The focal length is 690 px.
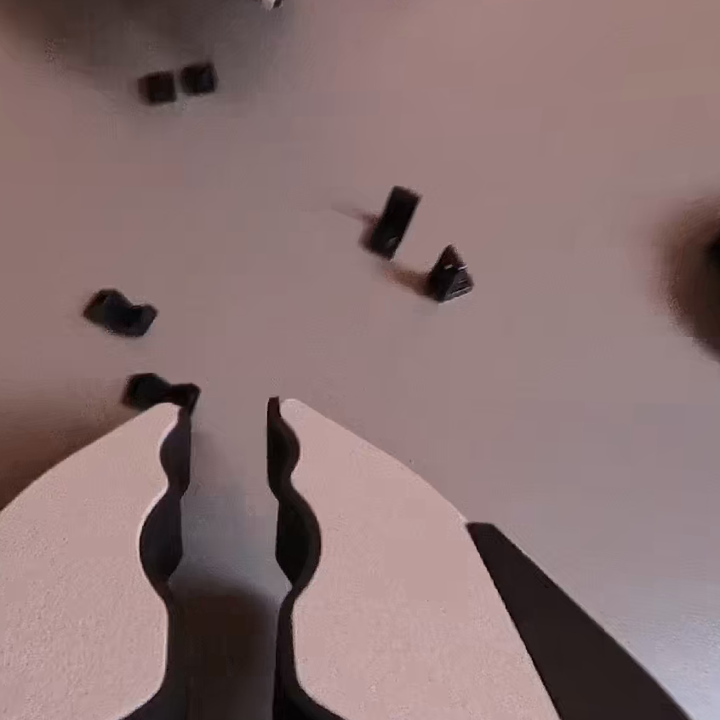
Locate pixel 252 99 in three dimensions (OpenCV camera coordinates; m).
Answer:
(-0.035, -0.075, 0.213)

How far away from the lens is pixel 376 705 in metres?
0.068

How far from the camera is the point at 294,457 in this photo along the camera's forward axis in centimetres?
11.0

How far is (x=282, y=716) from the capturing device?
6.9cm

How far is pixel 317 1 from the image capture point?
0.234m

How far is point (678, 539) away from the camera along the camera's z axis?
0.592 feet

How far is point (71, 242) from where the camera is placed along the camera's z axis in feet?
0.593

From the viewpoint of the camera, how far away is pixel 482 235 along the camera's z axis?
8.19 inches

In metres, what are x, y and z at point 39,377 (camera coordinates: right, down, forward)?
(-0.082, 0.005, 0.162)

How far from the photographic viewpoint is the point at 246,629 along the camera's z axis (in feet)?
0.484

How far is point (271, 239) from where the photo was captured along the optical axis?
0.194 m
